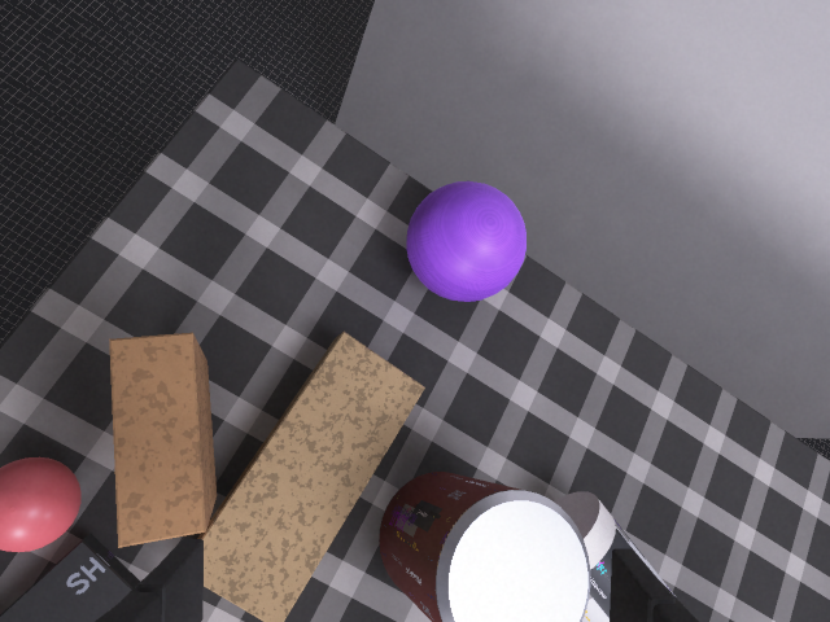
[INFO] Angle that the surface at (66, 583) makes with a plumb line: 90°
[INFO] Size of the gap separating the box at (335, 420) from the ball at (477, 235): 5 cm
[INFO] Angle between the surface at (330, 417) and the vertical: 90°
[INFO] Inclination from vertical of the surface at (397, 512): 0°
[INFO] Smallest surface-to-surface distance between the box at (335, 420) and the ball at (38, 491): 6 cm
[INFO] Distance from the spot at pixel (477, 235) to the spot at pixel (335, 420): 13 cm
